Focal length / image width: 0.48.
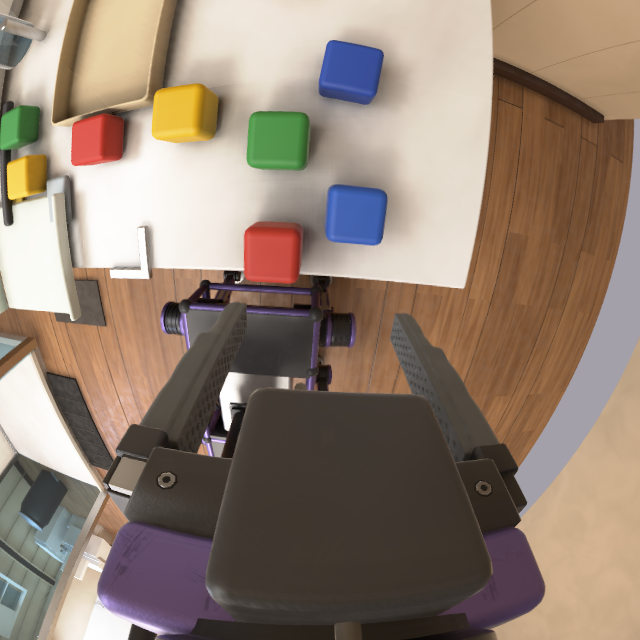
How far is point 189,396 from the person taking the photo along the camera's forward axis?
0.09 m

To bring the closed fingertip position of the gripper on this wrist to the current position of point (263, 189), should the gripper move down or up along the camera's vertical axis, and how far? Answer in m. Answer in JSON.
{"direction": "up", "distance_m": 0.127}

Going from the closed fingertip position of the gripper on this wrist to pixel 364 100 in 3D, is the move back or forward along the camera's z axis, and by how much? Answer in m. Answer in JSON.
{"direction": "forward", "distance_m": 0.052}

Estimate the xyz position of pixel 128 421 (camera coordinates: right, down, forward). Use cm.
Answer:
(-121.2, 64.3, 161.2)

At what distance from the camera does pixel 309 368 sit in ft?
2.38

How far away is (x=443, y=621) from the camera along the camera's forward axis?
0.085 ft

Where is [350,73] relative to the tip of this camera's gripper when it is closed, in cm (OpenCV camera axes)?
(2.5, -20.3, 2.6)

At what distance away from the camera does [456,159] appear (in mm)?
259

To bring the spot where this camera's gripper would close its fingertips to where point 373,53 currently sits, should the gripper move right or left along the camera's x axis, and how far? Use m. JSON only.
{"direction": "right", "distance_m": 0.044}

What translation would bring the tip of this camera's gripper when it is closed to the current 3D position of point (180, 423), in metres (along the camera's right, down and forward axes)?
(-0.041, 0.029, -0.089)

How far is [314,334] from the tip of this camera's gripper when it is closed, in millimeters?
519

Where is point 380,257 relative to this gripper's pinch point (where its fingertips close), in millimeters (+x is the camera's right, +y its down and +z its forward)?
(62, -65, 137)

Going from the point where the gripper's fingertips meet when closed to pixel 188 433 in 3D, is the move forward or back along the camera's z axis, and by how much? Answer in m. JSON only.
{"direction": "back", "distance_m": 0.088}

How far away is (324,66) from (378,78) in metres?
0.05

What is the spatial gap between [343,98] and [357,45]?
54mm

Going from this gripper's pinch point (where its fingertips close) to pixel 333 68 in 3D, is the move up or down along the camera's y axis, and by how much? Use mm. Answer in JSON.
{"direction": "up", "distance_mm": 207}

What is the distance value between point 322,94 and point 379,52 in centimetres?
6.5

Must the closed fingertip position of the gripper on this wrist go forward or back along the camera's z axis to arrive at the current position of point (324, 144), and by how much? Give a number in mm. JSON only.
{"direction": "forward", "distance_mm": 88}

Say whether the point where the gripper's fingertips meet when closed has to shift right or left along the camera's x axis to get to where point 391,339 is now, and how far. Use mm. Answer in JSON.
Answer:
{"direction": "right", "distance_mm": 40}

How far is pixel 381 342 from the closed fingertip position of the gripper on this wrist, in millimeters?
1228
